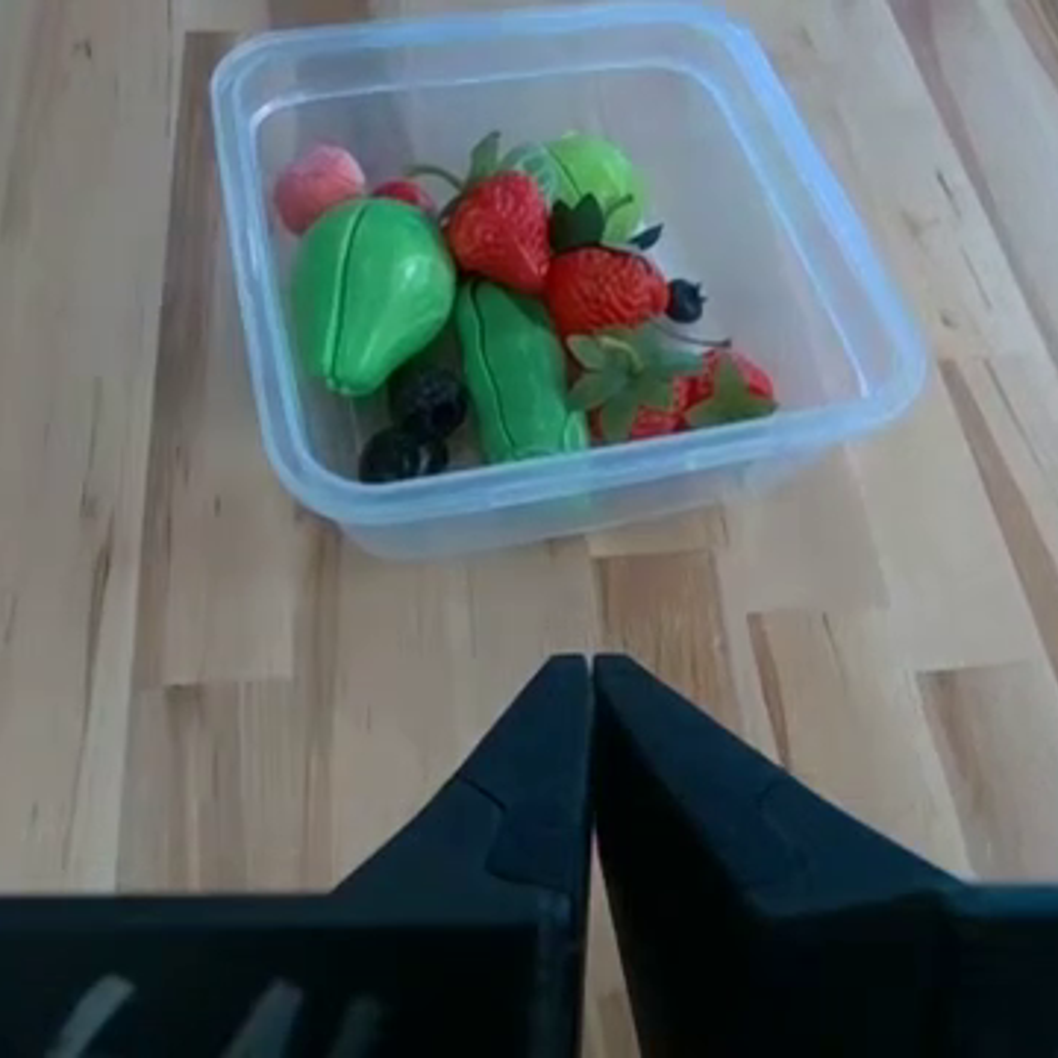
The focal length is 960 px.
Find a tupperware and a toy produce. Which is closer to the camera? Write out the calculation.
Tupperware: at (650, 74), depth ≈ 32.2 cm
Toy produce: at (377, 277), depth ≈ 28.0 cm
Compare the depths: 28.0 < 32.2
Closer: toy produce
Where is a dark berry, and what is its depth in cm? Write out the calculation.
Pixel: (421, 386)
Endpoints: (389, 402), (465, 402)
Apparent span = 465 − 389 = 76 px
Real span ≈ 2.4 cm
Distance = focal length × real span ÷ apparent span = 960 × 2.4 ÷ 76 = 30.3 cm
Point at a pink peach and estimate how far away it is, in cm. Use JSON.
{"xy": [324, 177], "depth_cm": 29.9}
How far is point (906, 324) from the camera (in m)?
0.254
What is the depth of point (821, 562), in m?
0.297
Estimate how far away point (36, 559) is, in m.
0.275
